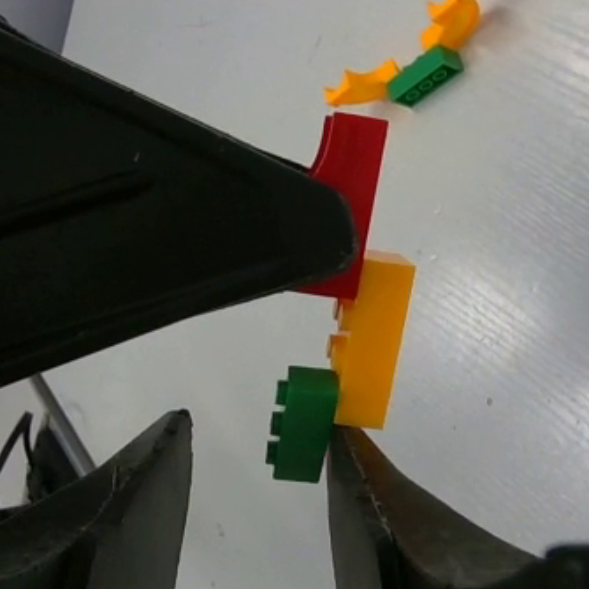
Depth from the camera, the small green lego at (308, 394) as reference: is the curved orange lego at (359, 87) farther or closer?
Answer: Farther
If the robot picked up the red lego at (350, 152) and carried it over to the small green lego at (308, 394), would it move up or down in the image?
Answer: Down
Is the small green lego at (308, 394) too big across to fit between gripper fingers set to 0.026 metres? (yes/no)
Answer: No
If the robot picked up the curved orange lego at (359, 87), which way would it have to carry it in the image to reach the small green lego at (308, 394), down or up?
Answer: Down
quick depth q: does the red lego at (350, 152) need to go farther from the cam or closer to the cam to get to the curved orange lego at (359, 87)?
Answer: Farther
